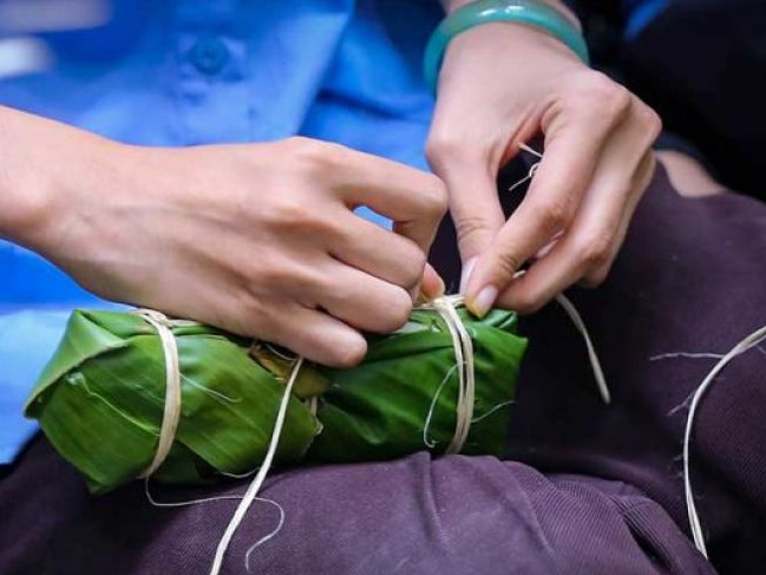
the banana leaf wrapped parcel near (253,385) depth from viewpoint (centimetres)	54.7
the banana leaf wrapped parcel near (253,385) max extent (centimetres)	15.5
